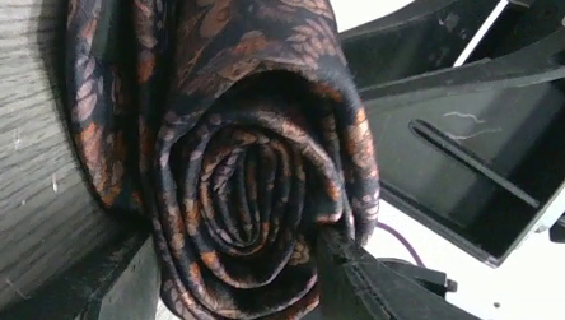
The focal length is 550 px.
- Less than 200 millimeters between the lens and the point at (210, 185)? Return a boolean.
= True
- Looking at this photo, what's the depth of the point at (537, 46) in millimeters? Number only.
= 168
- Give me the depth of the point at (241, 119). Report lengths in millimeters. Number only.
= 107
